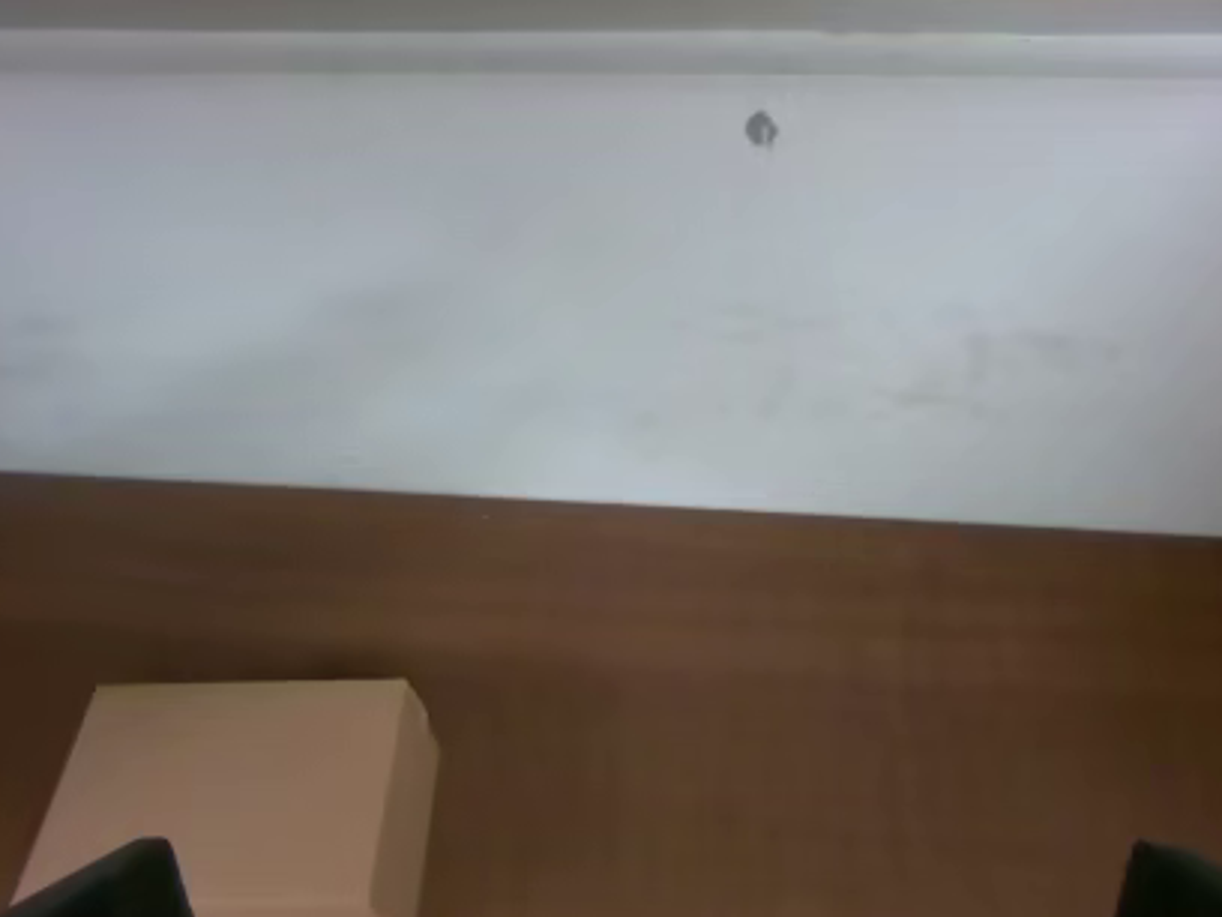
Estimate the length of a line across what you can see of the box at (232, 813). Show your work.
Physical span ≈ 21.3 cm
Opposite edges: (49, 813), (429, 813)
Span in the image = 429 - 49 = 380 px
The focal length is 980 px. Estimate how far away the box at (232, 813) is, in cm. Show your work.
Distance = focal length · physical span / span in the image = 980 · 21.3 / 380 = 54.9 cm
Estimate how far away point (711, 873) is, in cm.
61.7
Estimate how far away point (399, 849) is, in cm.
57.5
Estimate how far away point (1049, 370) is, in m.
0.656
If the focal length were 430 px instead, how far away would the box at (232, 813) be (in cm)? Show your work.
Distance = focal length · physical span / span in the image = 430 · 21.3 / 380 = 24.1 cm
